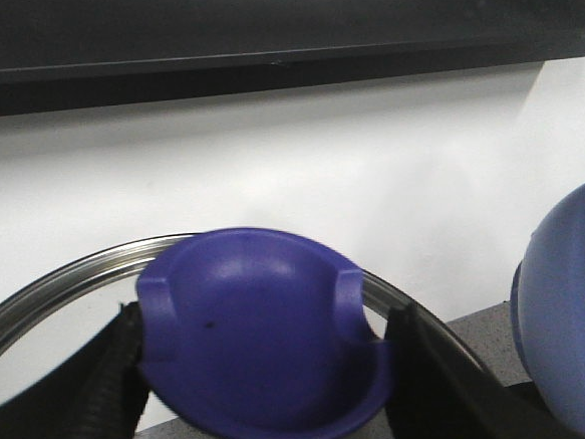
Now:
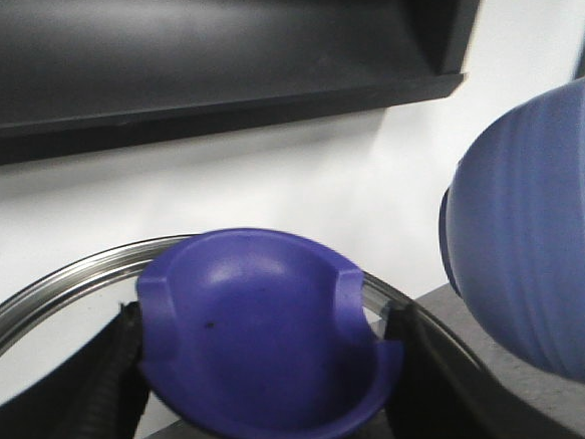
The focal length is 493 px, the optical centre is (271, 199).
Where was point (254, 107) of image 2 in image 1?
[405, 52]
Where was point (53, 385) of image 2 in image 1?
on the gripper
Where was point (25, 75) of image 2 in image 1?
[185, 10]
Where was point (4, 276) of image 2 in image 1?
[148, 216]
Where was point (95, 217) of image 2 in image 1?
[231, 166]
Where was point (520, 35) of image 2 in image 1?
out of view
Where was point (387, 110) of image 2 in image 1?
[542, 68]
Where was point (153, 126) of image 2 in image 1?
[301, 67]
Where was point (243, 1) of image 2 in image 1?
out of view
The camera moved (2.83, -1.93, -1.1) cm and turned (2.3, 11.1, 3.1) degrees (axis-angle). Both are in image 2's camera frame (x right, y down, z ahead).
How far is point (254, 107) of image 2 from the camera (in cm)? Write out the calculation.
In image 1: (405, 52)
Lens distortion: small
With the camera's turn undone = (405, 52) rotated by (-2.3, -11.1, -3.1) degrees = (298, 73)
Shift in x = 298 − 254 = 44 px
Pixels from centre = 298 − 271 = 27 px
Depth = (focal length × move right − pixels from centre × move ahead) ÷ shift = (493 × 2.83 − 27 × (-1.1)) ÷ 44 = (1395.19 − (-29.7)) ÷ 44 = 1424.89 ÷ 44 = 32.4 cm
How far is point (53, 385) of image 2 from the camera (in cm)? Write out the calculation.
In image 1: it moves with the camera, so can't triangulate
Depth by eye ≈ 7.7 cm
